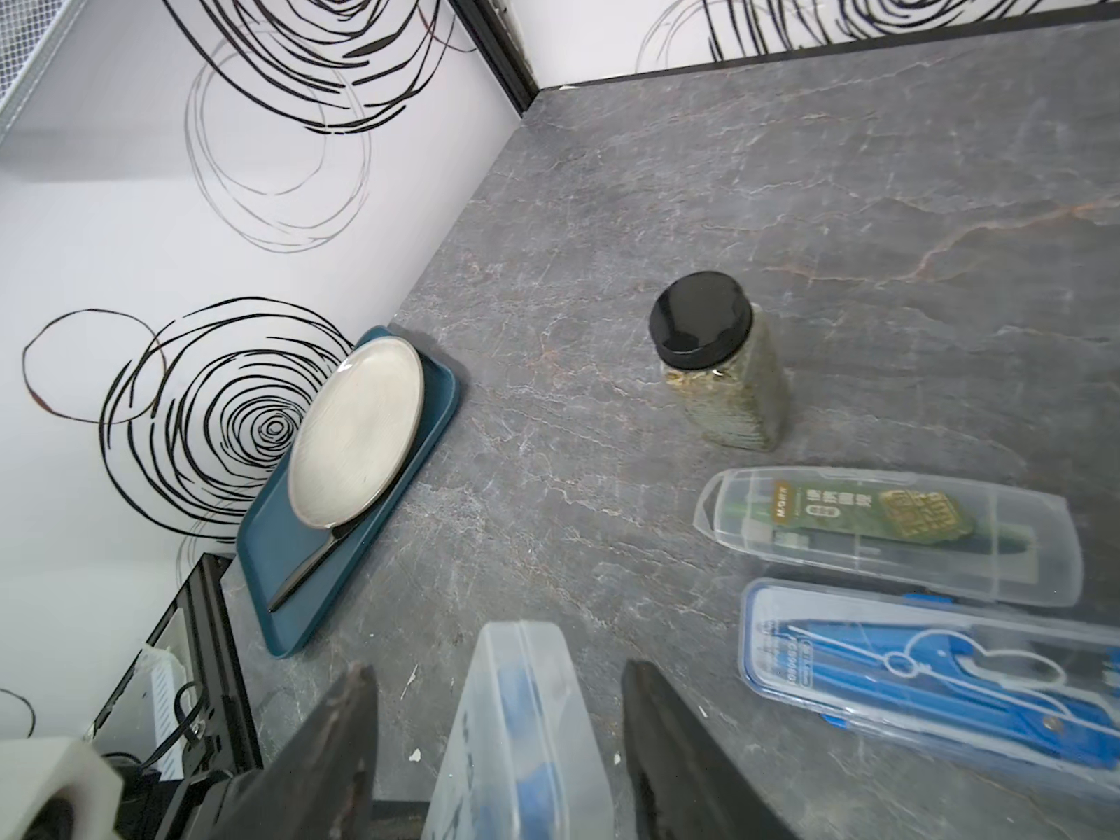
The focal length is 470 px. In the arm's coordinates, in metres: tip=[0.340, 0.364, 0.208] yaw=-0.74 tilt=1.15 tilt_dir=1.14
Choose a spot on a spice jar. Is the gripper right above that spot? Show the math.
Spice jar: pixel (721, 365)
Going straight down, the gripper lands at: (724, 731)
Error right in the picture ≈ 0.050 m
Error up in the picture ≈ 0.124 m
Picture right, in the arm's axes = (cos(yaw), sin(yaw)) = (cos(-0.74), sin(-0.74)) = (0.738, -0.674)
Picture up, in the arm's axes = (-sin(yaw), cos(yaw)) = (0.674, 0.738)
Move = error right · picture right + error up · picture up = 0.050 · (0.738, -0.674) + 0.124 · (0.674, 0.738) = (0.120, 0.058) m
Goal = tip + move = (0.340, 0.364) + (0.120, 0.058) = (0.460, 0.422) m
Length of the move = √(0.120² + 0.058²) = 0.133 m
Lined up (within 0.02 m)? 0.133 ≥ 0.02, so no
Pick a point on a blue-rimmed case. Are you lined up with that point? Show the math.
Blue-rimmed case: pixel (961, 684)
Going straight down, the gripper lands at: (724, 731)
Error right in the picture ≈ 0.093 m
Error up in the picture ≈ 0.012 m
Picture right, in the arm's axes = (cos(yaw), sin(yaw)) = (cos(-0.74), sin(-0.74)) = (0.738, -0.674)
Picture up, in the arm's axes = (-sin(yaw), cos(yaw)) = (0.674, 0.738)
Move = error right · picture right + error up · picture up = 0.093 · (0.738, -0.674) + 0.012 · (0.674, 0.738) = (0.077, -0.054) m
Goal = tip + move = (0.340, 0.364) + (0.077, -0.054) = (0.417, 0.310) m
Length of the move = √(0.077² + (-0.054)²) = 0.094 m
Lined up (within 0.02 m)? 0.094 ≥ 0.02, so no
